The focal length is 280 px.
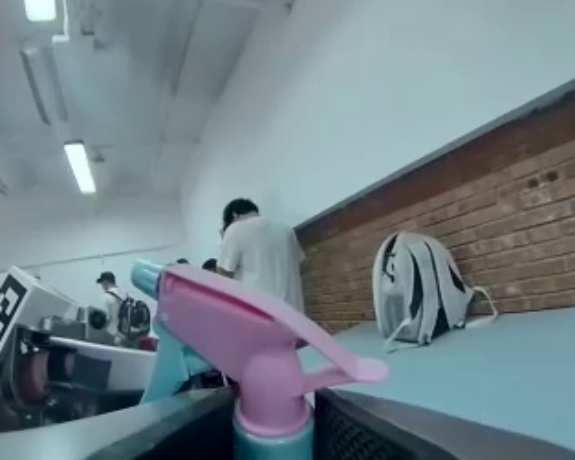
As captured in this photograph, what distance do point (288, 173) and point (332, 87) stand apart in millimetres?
606

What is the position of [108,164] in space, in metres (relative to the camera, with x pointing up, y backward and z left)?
(0.888, -3.156, 2.271)

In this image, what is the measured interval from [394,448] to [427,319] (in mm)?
962

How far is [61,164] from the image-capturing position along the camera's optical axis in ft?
9.76

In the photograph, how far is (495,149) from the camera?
889 millimetres

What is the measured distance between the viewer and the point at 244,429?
0.270 feet

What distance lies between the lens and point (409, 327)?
0.86 m

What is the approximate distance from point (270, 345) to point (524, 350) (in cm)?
83.5

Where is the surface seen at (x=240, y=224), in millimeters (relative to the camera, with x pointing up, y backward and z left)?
(35, -1620, 275)

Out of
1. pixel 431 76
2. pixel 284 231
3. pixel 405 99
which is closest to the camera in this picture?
pixel 431 76

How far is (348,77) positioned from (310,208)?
736mm

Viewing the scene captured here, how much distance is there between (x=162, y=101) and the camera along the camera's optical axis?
8.369ft

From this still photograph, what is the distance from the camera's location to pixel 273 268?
1.57m

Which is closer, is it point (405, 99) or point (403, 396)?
point (403, 396)

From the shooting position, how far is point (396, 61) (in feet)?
3.47

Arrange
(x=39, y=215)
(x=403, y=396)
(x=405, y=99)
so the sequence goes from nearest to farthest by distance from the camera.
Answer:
1. (x=403, y=396)
2. (x=405, y=99)
3. (x=39, y=215)

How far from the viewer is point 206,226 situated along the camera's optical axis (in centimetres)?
337.4

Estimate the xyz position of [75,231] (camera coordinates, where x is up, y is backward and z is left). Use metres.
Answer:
(0.033, -3.481, 3.114)

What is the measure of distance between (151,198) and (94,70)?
277.7 centimetres

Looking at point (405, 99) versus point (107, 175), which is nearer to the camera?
point (405, 99)

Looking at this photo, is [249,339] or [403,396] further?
[403,396]

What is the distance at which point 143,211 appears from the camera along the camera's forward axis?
4046 millimetres

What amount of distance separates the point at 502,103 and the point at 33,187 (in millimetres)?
5150
